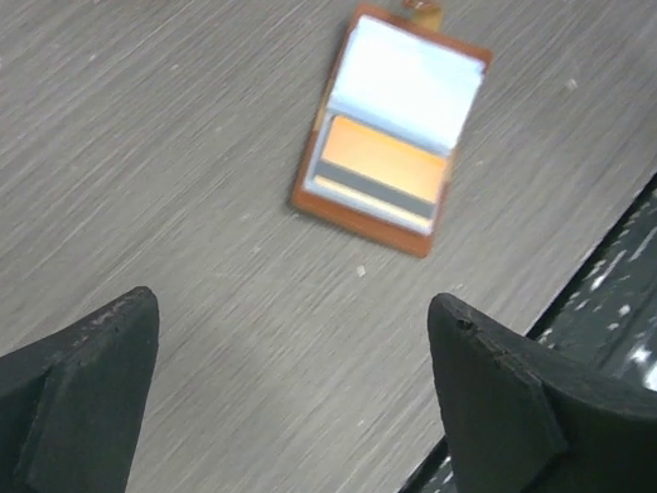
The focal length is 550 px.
Tell me the distance from the viewpoint to the surface at <473, 203>.
Maybe 15.7 inches.
is the surface at <430, 49> closer than 30 inches to the camera
yes
What is the range offset of the surface at <130, 255> behind the surface at <117, 401>?
The surface at <130, 255> is 8.8 inches farther back.
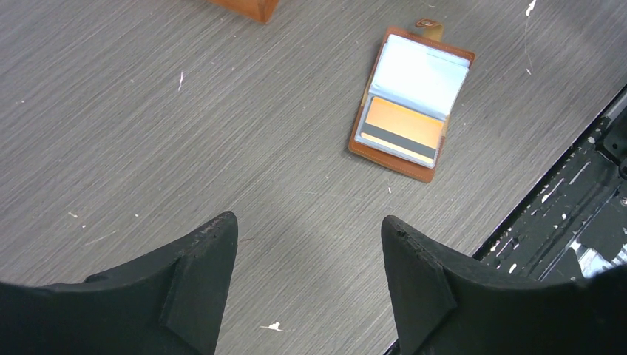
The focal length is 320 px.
Tell me the distance from the viewpoint to the surface at <282, 41>.
Maybe 15.0 inches.
is the surface at <259, 284> closer than 5 inches to the camera
no
